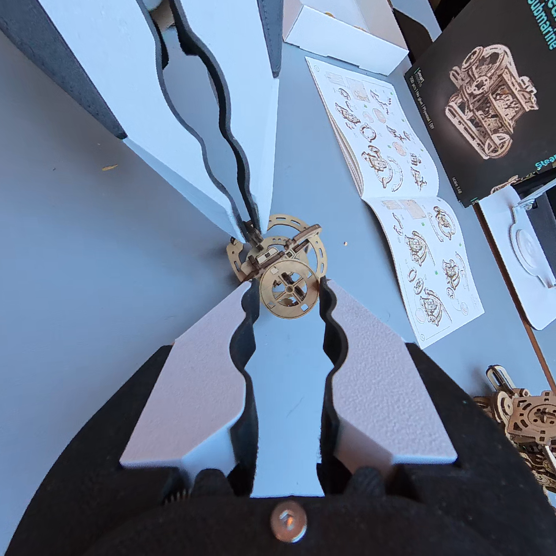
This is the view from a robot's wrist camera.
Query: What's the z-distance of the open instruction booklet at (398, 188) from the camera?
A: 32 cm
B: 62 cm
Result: A
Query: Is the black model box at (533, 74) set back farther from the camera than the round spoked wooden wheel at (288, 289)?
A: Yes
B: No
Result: A
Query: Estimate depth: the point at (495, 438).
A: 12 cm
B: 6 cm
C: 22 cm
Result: B
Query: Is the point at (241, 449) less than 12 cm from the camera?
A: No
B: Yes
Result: B
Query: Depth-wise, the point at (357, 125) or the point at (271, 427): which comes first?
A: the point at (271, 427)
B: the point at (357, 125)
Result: A
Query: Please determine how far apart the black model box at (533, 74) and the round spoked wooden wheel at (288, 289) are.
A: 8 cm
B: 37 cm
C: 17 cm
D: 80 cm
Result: B
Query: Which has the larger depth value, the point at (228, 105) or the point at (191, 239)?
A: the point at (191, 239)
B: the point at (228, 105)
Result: A
